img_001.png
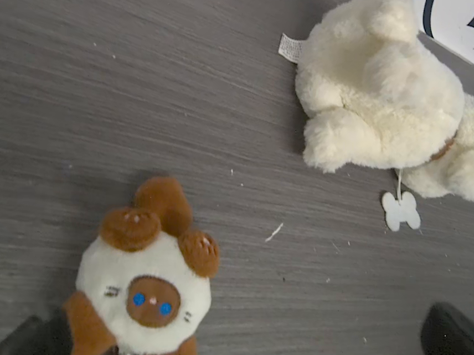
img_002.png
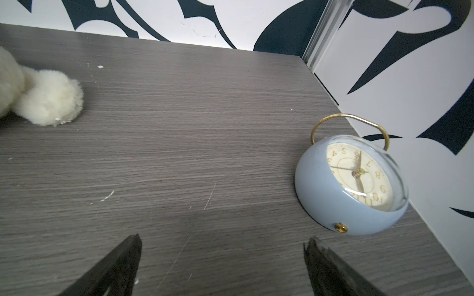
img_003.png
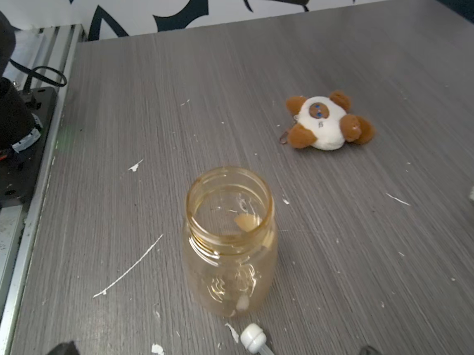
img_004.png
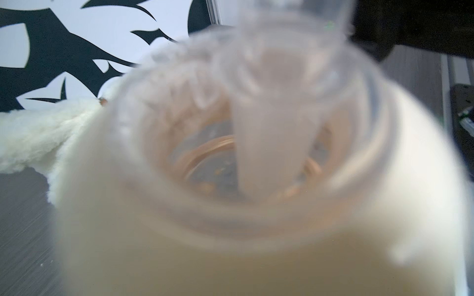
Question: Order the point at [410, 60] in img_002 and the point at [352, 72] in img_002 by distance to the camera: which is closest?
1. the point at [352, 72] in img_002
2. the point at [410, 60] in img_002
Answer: 2

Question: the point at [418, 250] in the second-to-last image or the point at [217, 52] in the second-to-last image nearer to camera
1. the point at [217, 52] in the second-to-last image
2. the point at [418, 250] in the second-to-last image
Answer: 2

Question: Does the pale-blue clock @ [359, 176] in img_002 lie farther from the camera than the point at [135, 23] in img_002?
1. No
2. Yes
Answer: 1

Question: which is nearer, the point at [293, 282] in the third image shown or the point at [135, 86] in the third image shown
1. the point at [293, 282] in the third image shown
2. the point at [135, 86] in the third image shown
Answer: 1

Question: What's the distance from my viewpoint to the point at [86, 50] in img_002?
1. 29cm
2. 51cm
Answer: 1

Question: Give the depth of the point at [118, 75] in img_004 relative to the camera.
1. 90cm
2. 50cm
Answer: 2

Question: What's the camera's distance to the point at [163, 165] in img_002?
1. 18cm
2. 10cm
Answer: 1

